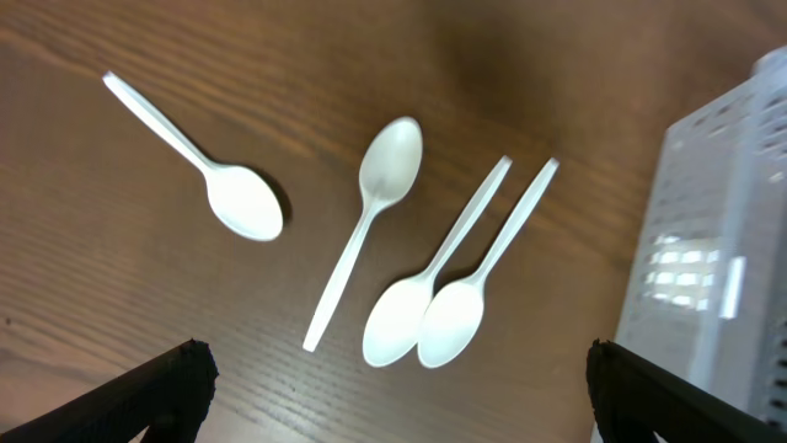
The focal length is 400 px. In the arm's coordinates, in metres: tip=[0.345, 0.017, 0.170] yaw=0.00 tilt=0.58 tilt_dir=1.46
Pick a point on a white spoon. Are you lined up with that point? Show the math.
White spoon: pixel (455, 313)
Going straight down, the gripper lands at: (375, 305)
Offset right in the image ≈ 0.053 m
Offset up in the image ≈ -0.005 m
Image right, in the arm's axes = (cos(yaw), sin(yaw)) = (cos(0.00), sin(0.00)) = (1.000, 0.000)
Image up, in the arm's axes = (-sin(yaw), cos(yaw)) = (0.000, 1.000)
Move = offset right * image right + offset up * image up = 0.053 * (1.000, 0.000) + (-0.005) * (0.000, 1.000) = (0.053, -0.005) m
Goal = tip + move = (0.345, 0.017) + (0.053, -0.005) = (0.398, 0.012) m
Distance to move = sqrt(0.053^2 + (-0.005)^2) = 0.053 m
Lined up (within 0.02 m)? 0.053 >= 0.02, so no
